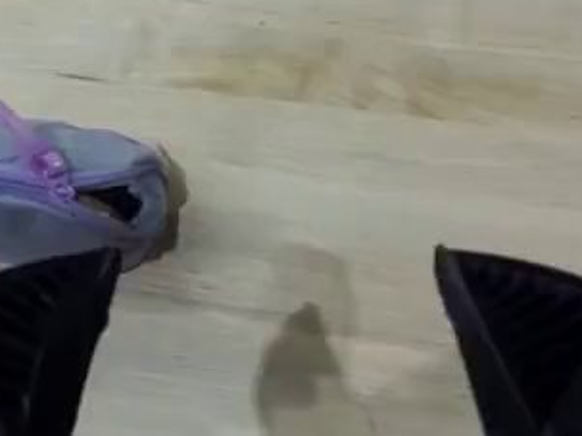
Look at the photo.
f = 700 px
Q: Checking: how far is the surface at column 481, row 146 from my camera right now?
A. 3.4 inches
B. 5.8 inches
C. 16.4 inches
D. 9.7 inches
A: C.
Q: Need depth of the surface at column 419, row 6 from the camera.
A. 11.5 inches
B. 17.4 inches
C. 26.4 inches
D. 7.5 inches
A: B.
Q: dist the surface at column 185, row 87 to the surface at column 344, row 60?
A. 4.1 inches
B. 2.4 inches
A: A.
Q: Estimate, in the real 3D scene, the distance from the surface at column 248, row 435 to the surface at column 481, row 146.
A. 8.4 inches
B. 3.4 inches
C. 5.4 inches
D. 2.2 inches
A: A.
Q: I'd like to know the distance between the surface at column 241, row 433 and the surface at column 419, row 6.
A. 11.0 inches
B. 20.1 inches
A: A.
